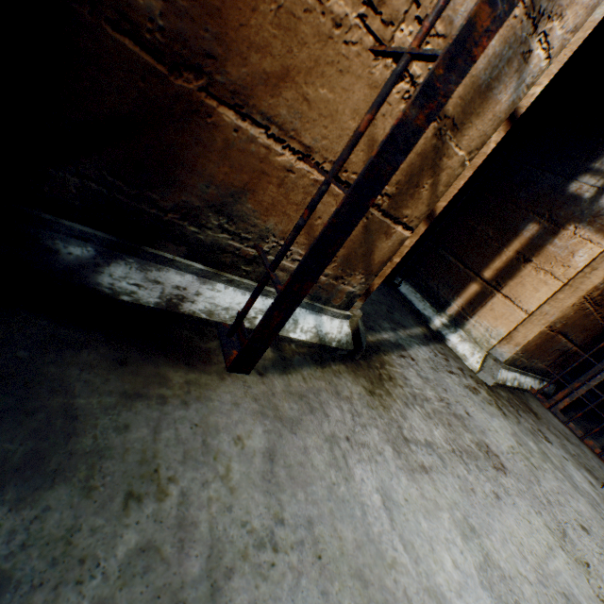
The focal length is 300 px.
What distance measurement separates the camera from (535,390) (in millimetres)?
3045

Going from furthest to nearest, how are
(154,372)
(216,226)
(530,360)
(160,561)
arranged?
(530,360) → (216,226) → (154,372) → (160,561)

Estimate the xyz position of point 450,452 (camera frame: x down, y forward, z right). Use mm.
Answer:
(646, 1296, 638)

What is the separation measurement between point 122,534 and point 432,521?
860 millimetres

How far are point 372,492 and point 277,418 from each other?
1.13 feet

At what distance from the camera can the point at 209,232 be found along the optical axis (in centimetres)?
92

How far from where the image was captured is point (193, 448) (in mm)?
675

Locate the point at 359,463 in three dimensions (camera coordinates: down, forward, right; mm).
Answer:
(499, 931, 176)

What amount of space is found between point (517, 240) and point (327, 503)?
2.77 meters

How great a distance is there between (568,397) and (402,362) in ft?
7.37

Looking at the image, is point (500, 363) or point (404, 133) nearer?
point (404, 133)

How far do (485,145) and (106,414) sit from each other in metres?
1.43

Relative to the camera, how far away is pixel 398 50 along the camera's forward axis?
67cm

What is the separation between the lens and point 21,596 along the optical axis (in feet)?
1.29

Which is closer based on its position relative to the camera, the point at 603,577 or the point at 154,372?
the point at 154,372

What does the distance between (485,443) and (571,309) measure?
5.12 ft

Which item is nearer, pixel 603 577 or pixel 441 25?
pixel 441 25

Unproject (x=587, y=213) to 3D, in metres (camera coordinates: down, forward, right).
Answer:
(-0.67, 2.28, 2.16)

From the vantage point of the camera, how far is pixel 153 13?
60 centimetres

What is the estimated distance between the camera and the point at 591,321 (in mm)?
2721

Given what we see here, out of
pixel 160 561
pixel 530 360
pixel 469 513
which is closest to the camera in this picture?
pixel 160 561

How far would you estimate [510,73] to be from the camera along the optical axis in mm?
944

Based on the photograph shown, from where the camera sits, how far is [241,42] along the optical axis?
671 mm
